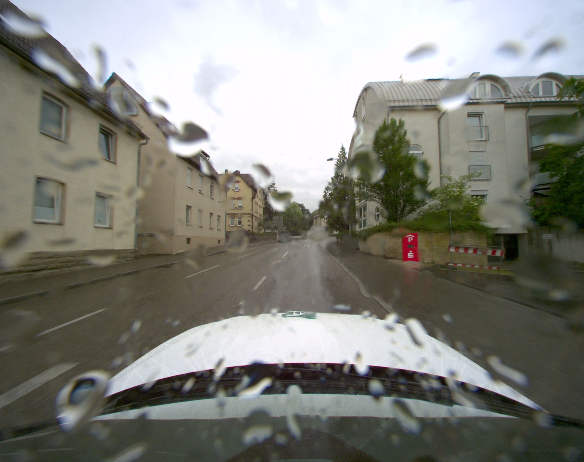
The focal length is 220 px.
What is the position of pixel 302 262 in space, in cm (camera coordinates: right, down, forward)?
(30, 164, 1113)

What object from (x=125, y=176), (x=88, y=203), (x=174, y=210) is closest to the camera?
(x=88, y=203)

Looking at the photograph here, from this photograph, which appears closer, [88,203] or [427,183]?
[88,203]

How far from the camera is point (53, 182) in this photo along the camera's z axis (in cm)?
806

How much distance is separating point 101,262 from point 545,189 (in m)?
28.0

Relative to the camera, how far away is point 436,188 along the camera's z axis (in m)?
13.4

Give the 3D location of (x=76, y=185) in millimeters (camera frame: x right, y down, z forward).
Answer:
(-8776, -1725, 8730)

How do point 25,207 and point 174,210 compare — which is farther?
point 174,210

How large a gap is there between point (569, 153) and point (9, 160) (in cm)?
3074

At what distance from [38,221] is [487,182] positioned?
77.4 feet

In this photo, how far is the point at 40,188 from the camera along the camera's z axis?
7773mm

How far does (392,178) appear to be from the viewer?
13.4 metres

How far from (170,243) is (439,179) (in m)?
19.9

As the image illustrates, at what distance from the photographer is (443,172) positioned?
16.1 metres

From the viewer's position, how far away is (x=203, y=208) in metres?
19.8

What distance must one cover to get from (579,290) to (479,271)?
31.2 feet

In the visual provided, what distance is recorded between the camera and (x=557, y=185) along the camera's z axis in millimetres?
13965

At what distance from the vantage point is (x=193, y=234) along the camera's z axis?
1810 centimetres

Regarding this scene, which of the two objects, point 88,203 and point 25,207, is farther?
point 88,203

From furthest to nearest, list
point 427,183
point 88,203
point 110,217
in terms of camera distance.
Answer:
1. point 427,183
2. point 110,217
3. point 88,203

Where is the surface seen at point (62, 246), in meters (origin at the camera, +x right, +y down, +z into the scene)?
(-8.81, 0.62, 8.23)

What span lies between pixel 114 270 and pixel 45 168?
4195mm

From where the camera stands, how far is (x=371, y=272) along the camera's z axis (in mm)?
7862
